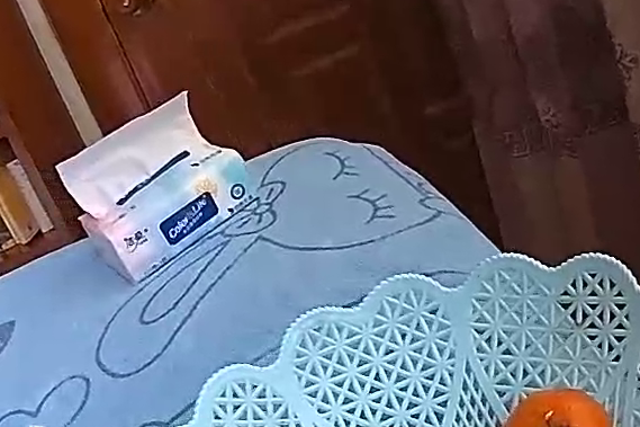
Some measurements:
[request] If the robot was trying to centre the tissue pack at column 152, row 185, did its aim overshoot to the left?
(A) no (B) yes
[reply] A
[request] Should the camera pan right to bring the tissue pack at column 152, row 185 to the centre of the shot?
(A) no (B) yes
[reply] A
